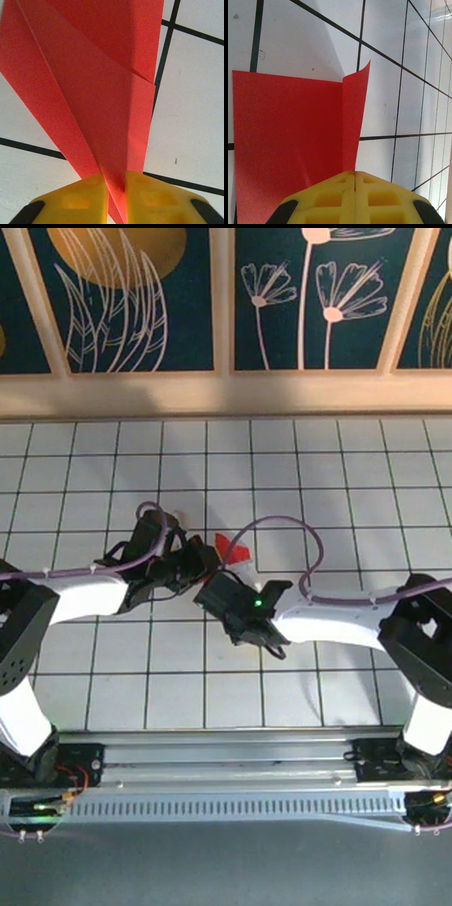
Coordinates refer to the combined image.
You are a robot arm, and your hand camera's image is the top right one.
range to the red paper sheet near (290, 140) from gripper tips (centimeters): 6
